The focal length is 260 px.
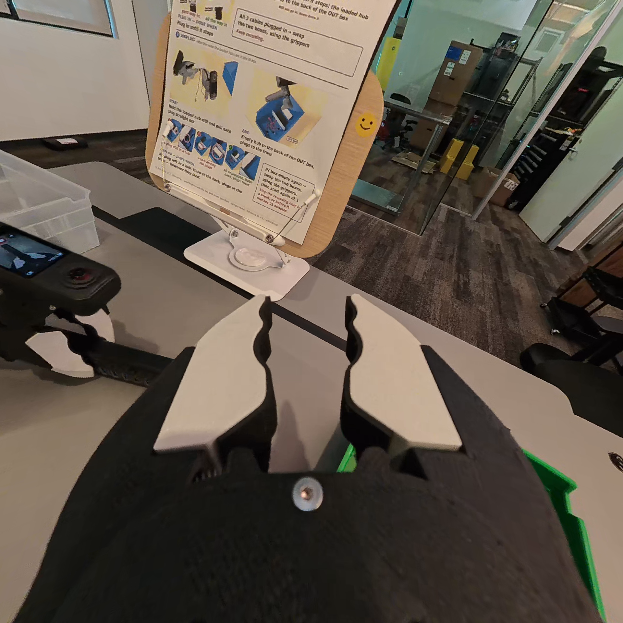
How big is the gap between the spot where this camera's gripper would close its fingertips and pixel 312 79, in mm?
319

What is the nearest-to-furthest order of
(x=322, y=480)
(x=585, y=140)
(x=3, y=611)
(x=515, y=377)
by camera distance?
(x=322, y=480)
(x=3, y=611)
(x=515, y=377)
(x=585, y=140)

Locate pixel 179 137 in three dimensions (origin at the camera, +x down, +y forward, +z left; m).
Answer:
(-0.263, 0.395, 0.199)

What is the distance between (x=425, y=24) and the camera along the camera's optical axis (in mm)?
4309

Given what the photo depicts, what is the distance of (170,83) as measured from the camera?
1.232 ft

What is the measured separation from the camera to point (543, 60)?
390.5cm

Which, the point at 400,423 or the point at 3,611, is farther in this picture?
the point at 3,611

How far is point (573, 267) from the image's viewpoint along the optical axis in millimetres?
2931

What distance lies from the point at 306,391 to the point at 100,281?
0.271 meters

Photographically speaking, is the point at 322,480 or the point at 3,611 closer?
the point at 322,480

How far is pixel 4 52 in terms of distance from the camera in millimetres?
1840

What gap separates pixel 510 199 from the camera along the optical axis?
3.986m

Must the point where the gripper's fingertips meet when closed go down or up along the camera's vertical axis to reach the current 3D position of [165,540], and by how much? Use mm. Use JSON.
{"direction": "down", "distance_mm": 45}

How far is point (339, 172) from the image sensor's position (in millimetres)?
337

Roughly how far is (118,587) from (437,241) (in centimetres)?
297.2

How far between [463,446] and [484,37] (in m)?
6.468

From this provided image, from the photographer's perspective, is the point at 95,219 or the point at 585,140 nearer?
the point at 95,219

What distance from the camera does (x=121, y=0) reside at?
225.0cm

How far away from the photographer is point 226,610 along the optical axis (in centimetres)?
3.8

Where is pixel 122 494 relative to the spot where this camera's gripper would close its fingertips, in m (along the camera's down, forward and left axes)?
(0.044, -0.092, 0.038)

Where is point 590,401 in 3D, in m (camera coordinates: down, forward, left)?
(0.294, 0.851, -0.908)

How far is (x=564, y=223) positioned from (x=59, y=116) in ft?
17.344

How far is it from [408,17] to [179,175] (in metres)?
6.475

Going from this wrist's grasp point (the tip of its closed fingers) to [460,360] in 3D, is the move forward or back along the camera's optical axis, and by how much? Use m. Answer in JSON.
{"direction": "forward", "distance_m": 0.345}

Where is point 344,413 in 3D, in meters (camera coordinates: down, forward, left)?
(0.030, 0.076, -0.010)

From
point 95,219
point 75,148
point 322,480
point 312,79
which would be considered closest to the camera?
point 322,480

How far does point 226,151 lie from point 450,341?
1.689 feet
